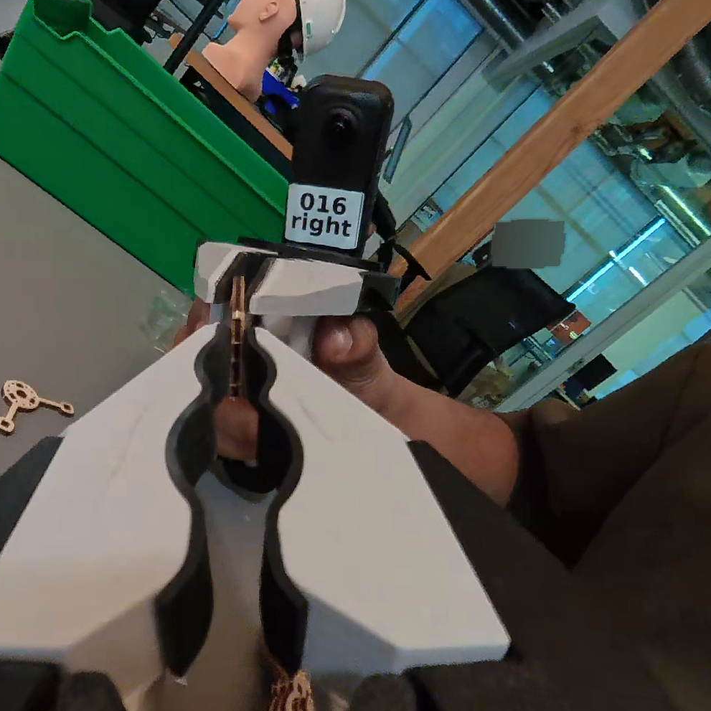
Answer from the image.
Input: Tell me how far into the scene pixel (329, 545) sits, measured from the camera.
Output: Around 3.0 inches.
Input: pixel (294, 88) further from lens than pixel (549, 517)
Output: yep
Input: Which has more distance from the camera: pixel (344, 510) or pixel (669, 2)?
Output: Probably pixel (669, 2).
